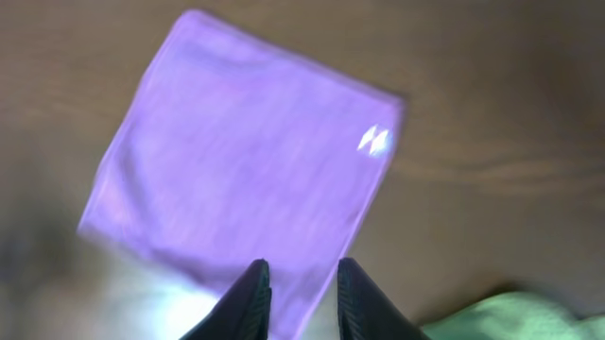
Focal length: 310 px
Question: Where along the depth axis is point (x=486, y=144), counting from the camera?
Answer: 33.3 cm.

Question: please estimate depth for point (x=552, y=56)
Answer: 32.7 cm.

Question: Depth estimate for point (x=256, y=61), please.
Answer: 35.5 cm.

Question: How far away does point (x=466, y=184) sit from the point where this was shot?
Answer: 33.5 cm.

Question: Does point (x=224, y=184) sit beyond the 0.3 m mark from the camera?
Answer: Yes.

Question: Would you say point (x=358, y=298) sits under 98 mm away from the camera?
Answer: Yes.

